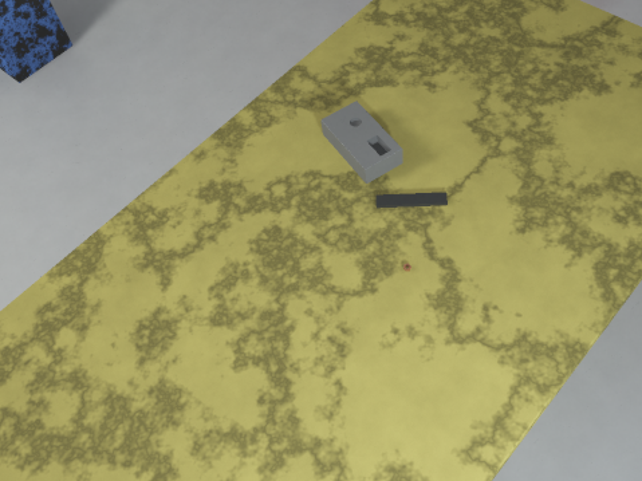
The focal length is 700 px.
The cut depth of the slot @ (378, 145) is 16 mm.
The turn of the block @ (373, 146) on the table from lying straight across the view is 58°.
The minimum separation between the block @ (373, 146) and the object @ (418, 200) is 29 mm.
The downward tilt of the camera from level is 56°.
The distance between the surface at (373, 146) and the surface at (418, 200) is 115 mm.
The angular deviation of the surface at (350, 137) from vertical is 90°.
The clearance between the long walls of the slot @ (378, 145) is 20 mm.
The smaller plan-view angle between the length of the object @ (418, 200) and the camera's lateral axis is 2°.
